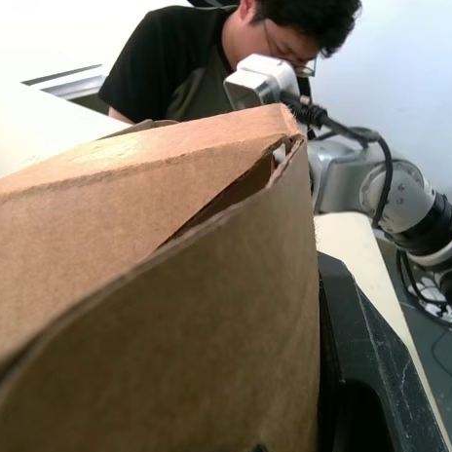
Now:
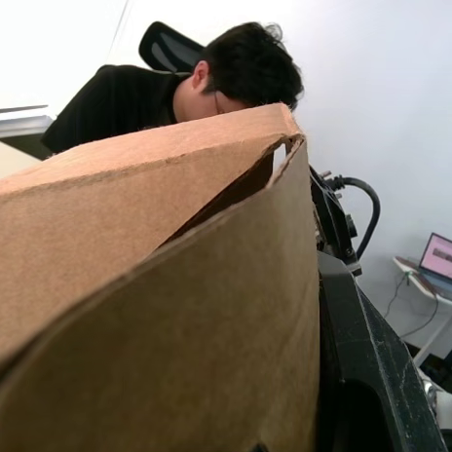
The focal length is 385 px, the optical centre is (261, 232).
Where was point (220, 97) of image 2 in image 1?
[270, 26]
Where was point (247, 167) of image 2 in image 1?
moved
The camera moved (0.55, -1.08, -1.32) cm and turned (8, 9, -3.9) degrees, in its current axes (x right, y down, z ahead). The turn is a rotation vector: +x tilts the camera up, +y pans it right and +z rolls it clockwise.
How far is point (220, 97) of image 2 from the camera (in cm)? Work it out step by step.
Same point in image 1: (270, 26)
Lens distortion: small
Without the rotation = (270, 26) rotated by (-8, -9, 3.9) degrees = (222, 89)
Disparity in y = 89 − 97 = -8 px, too small to triangulate
Depth by eye ≈ 86.6 cm
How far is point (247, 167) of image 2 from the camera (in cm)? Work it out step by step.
Same point in image 1: it moved, so can't triangulate
Depth by eye ≈ 6.5 cm
